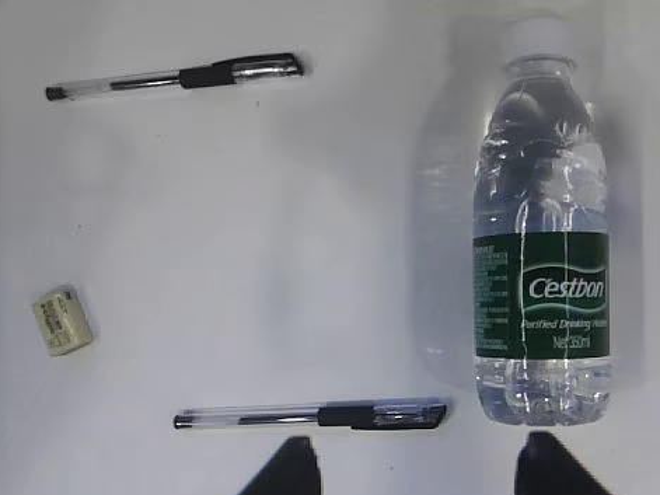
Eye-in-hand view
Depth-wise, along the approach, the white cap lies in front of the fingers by 218 mm.
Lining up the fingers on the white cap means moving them 61 mm right and 57 mm up.
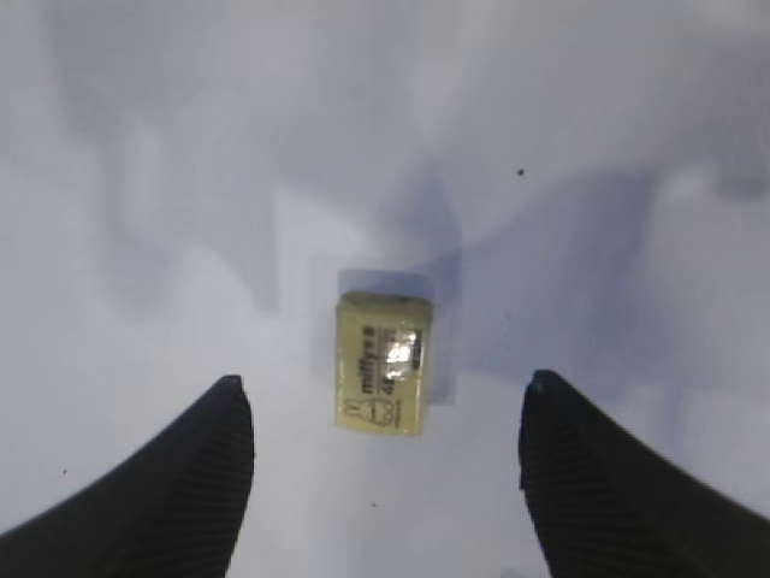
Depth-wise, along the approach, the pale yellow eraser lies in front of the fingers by 15 mm.
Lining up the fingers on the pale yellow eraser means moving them 1 mm right and 5 mm up.
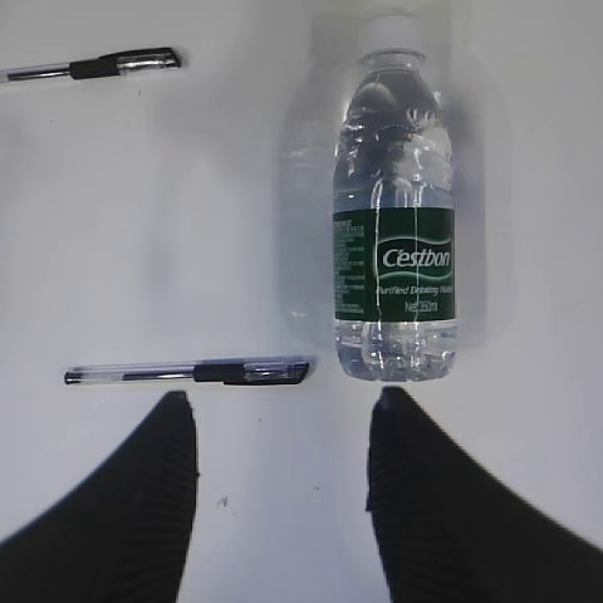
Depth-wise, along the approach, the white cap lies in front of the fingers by 219 mm.
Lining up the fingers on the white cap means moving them 61 mm right and 57 mm up.
